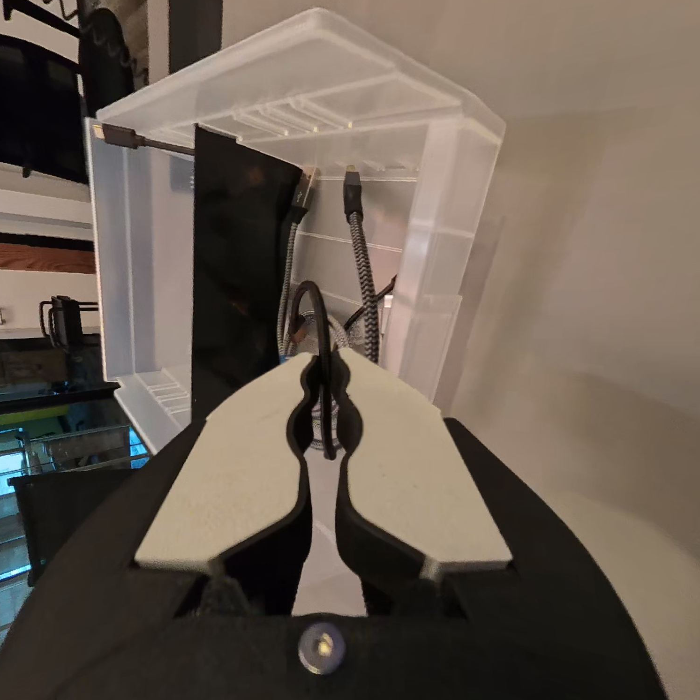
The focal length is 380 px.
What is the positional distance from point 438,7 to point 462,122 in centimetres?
10.2

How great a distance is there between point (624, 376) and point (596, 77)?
108 mm

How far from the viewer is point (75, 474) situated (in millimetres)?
741

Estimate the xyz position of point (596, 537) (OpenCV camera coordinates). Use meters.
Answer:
(0.100, 0.078, 0.156)

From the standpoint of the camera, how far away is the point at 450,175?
5.51 inches

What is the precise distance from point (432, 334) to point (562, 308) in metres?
0.052

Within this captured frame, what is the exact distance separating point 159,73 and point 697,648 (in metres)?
0.601

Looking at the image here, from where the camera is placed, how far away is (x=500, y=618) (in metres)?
0.053

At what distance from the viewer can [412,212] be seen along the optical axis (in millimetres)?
150

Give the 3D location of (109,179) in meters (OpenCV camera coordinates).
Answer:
(-0.193, -0.133, 0.302)

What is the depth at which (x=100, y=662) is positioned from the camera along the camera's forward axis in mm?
42

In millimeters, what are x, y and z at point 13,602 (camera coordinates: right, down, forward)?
(-4262, 3199, 4178)

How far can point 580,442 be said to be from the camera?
159 mm

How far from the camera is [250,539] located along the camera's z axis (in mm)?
62

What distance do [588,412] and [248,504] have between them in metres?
0.144

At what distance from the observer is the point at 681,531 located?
138mm

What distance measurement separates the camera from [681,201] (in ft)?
0.450

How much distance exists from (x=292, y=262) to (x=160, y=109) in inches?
4.29
